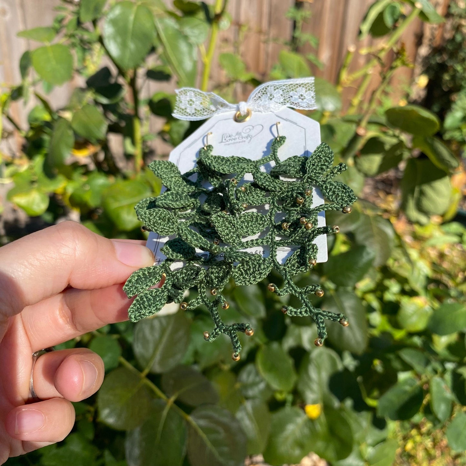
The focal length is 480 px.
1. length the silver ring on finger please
about 1.9 cm
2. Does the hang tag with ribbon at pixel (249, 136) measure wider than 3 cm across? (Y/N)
Y
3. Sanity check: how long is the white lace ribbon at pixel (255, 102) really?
about 4.7 cm
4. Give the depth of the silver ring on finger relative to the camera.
about 17.4 cm
